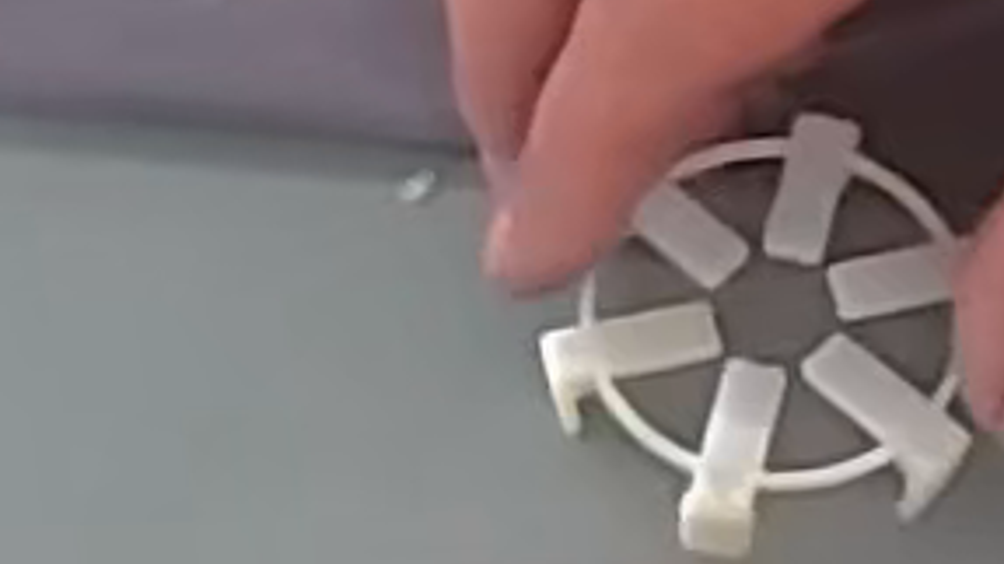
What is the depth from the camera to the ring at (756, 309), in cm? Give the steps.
Edge pixels: (747, 137), (747, 553)
True span parallel to the image plane ≈ 5.5 cm
Span in the image = 553 - 137 = 416 px
Focal length ≈ 2230 px
Depth = focal length × true span / span in the image = 2230 × 5.5 / 416 = 29.5 cm
